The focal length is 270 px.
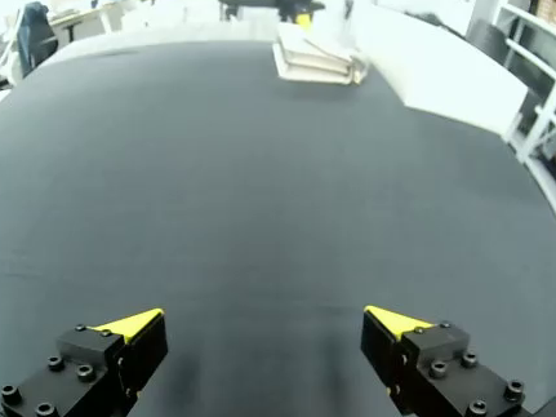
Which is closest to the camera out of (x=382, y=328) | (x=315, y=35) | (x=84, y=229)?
(x=382, y=328)

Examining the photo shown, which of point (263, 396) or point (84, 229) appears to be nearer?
point (263, 396)

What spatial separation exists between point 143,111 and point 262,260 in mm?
290

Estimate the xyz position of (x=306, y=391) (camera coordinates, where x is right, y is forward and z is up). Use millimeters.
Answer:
(22, 160, -127)

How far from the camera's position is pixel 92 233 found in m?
0.216

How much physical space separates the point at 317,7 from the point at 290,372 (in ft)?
6.195

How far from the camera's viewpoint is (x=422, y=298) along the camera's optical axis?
8.43 inches

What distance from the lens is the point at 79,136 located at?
1.006 ft

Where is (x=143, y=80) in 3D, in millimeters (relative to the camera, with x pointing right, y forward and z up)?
(-243, 421, 237)

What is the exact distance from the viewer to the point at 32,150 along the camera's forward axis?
0.923 feet

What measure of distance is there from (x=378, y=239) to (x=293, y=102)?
0.252 meters

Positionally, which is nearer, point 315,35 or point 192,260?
point 192,260

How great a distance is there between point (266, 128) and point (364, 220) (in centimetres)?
17.2

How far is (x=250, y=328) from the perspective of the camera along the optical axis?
0.186 meters

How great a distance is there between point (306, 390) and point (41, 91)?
73.6 cm

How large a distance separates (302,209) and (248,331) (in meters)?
0.126

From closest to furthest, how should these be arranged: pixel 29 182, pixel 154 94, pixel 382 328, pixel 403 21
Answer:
pixel 382 328, pixel 29 182, pixel 154 94, pixel 403 21

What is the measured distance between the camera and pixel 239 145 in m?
0.317

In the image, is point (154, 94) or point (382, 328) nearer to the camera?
point (382, 328)

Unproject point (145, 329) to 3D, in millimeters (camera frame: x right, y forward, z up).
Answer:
(-50, 88, -46)

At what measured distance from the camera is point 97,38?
67.8 cm

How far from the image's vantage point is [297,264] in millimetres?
226

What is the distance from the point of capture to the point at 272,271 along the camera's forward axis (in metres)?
0.218
